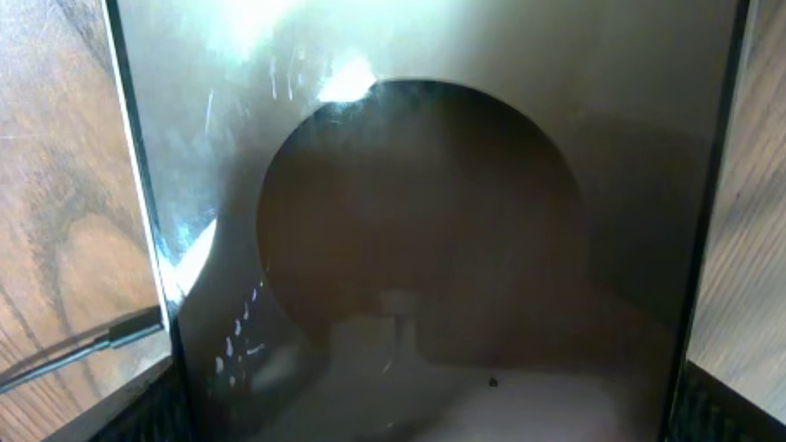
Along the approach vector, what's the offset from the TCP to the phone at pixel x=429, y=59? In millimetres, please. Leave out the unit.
6
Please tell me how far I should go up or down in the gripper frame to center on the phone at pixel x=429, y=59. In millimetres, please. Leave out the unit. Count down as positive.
-55
